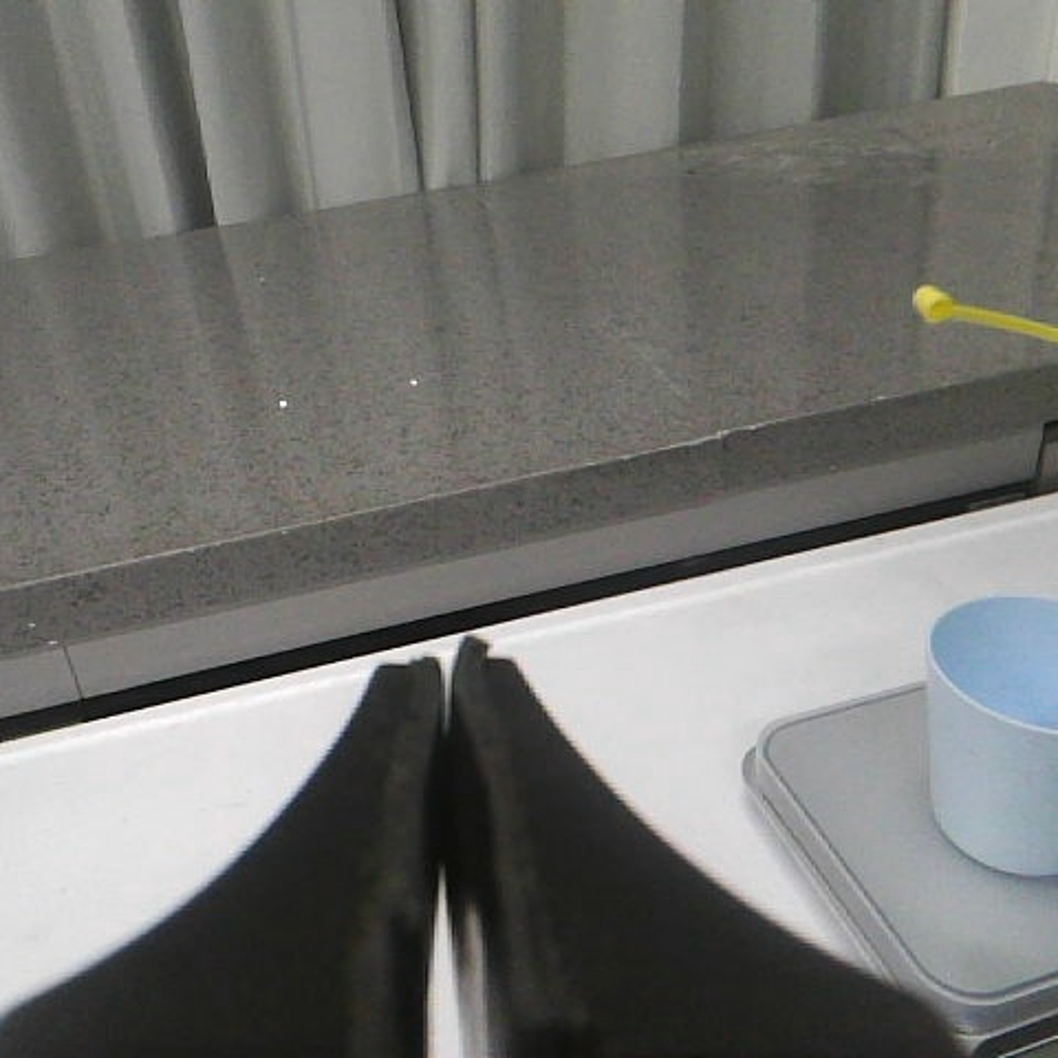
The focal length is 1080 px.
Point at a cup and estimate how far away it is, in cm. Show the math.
Location: (1037, 682)
Opposite edges: (1035, 598), (1035, 873)
Apparent size = 873 - 598 = 275 px
Physical size ≈ 10.0 cm
Distance = focal length * physical size / apparent size = 1080 * 10.0 / 275 = 39.3 cm
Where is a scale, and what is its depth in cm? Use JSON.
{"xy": [1030, 964], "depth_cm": 37.5}
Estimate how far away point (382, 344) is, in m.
0.774
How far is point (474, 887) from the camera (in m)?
0.094
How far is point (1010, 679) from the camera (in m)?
0.412
